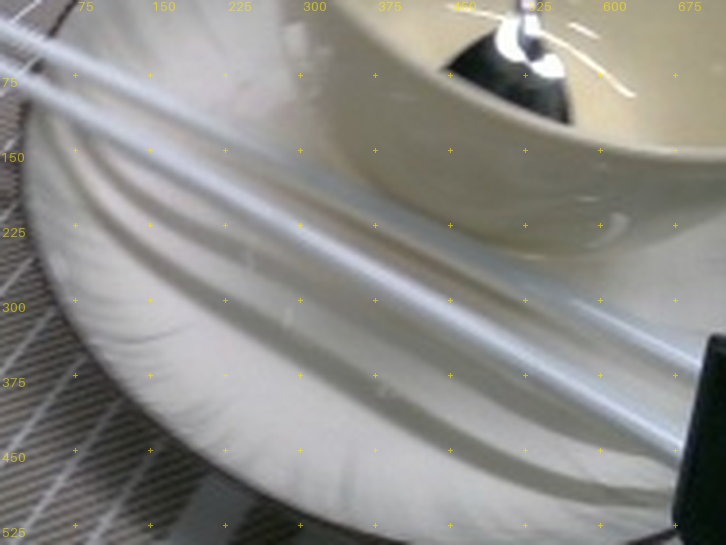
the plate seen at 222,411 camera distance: 16.7 cm
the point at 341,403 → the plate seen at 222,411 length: 2.7 cm
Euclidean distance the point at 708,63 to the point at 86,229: 14.2 cm
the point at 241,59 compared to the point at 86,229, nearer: the point at 86,229
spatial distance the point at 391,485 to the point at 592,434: 4.7 cm
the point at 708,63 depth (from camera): 20.6 cm
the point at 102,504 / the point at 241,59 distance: 12.3 cm
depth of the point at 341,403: 18.1 cm
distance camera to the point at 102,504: 16.4 cm
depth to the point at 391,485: 16.9 cm
